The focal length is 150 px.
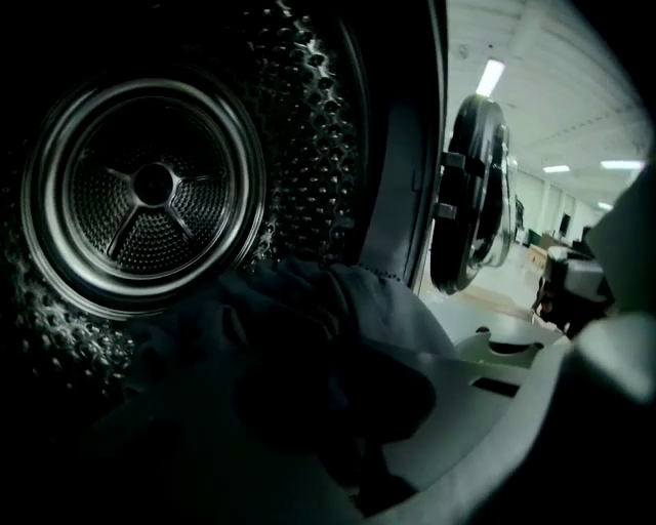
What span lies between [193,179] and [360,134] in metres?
0.388

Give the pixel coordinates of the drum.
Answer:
(154, 185)

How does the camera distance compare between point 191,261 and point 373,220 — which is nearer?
point 373,220

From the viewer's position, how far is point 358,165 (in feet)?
0.890

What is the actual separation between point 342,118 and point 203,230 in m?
0.419

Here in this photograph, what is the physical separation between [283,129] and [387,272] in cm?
40.3

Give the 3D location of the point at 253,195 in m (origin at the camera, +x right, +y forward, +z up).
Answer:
(-0.218, 0.407, 0.194)

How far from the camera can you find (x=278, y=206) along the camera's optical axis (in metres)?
0.419

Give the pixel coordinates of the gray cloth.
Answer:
[344, 309]

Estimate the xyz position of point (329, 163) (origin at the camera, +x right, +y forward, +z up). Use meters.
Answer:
(0.003, 0.308, 0.217)

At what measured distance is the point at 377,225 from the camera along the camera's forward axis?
0.692ft

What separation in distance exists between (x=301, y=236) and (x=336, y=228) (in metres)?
0.092

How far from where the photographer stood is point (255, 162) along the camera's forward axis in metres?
0.374

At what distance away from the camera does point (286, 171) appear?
0.375 m

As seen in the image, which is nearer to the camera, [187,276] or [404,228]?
[404,228]

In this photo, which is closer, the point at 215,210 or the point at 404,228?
the point at 404,228

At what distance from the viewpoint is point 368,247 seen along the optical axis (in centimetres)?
21.5

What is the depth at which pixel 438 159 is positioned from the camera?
0.472ft

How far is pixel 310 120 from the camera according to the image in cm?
26.4
